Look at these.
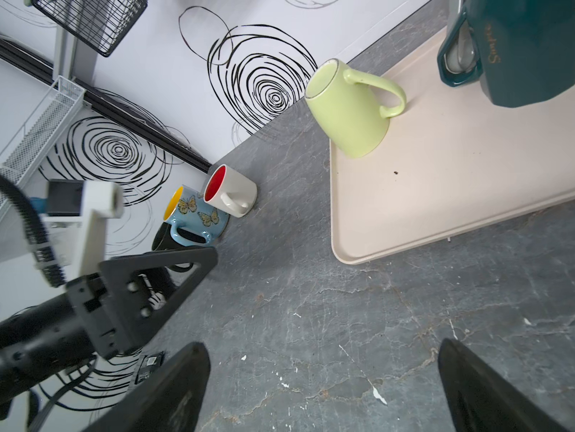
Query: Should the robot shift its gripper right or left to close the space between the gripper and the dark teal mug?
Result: right
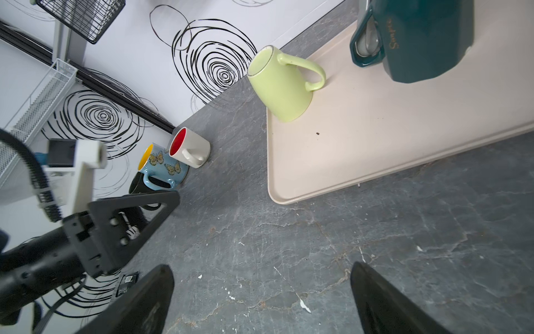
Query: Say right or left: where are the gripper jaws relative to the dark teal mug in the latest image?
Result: left
